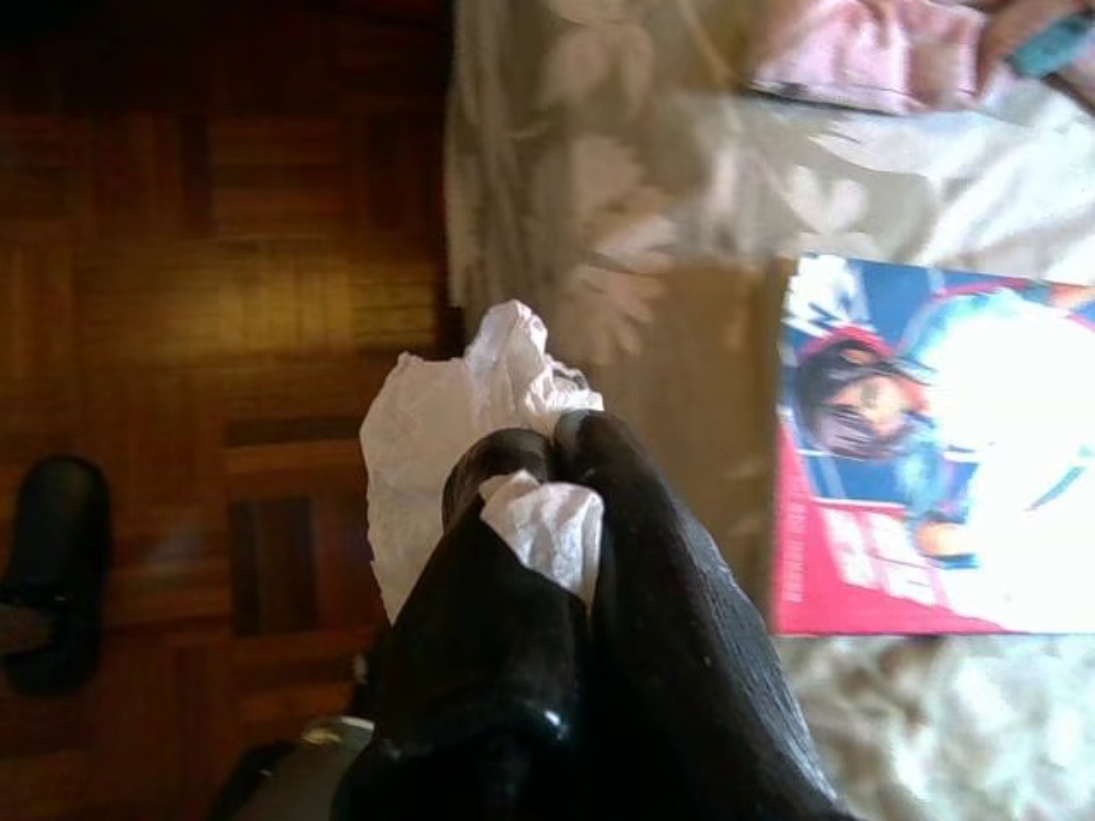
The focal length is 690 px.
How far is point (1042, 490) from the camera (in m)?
0.300
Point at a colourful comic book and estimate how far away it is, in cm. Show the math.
Pixel: (936, 409)
Opposite edges: (934, 269), (934, 631)
Apparent size = 631 − 269 = 362 px
Actual size ≈ 15.4 cm
Depth = focal length × actual size ÷ apparent size = 690 × 15.4 ÷ 362 = 29.4 cm
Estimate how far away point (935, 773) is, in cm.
28.9
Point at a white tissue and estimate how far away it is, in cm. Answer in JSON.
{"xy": [435, 409], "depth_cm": 12.1}
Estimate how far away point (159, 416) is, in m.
0.675
